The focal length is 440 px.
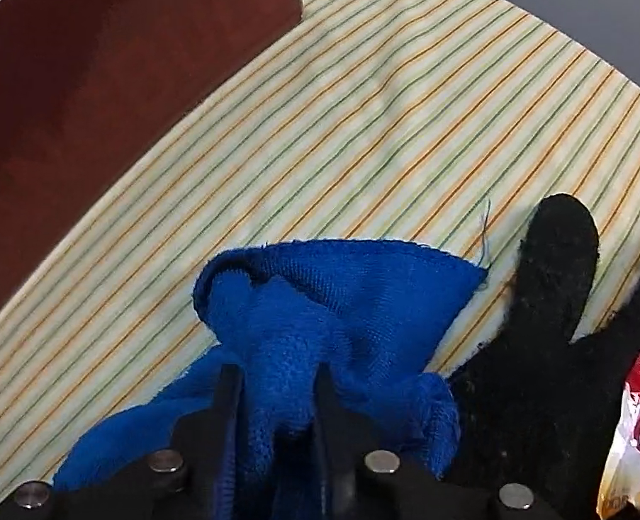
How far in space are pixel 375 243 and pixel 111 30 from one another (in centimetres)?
11.7

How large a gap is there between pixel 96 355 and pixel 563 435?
165 mm

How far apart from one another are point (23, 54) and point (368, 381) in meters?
0.146

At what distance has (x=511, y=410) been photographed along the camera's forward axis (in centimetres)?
11.4

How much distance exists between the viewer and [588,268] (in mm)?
130

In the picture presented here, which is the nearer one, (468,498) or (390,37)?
(468,498)

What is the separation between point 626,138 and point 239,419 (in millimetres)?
191

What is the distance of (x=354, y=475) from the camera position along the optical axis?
75 millimetres

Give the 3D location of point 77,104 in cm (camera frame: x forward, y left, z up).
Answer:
(13.5, 8.7, 5.8)

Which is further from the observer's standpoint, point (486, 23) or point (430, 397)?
point (486, 23)

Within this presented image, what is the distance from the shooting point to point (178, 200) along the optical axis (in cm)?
16.9

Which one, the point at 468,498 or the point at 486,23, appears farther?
the point at 486,23

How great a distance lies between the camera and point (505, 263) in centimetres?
14.4

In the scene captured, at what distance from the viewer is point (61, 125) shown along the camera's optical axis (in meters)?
0.135

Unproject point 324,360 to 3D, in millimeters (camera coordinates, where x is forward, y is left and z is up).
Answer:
(110, -2, -26)

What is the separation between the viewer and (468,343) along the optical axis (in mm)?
136

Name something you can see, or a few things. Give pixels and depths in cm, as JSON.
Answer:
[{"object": "black glove", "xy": [575, 339], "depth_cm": 13.1}, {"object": "brown open box", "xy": [44, 112], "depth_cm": 12.6}]

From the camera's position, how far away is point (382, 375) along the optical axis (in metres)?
0.116
